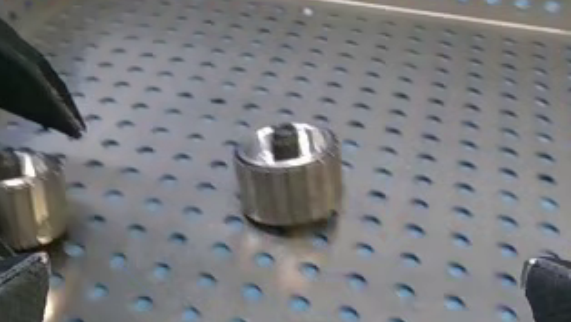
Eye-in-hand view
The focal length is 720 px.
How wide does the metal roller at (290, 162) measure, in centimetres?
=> about 3.4 centimetres
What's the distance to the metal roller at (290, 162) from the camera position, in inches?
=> about 9.2 inches
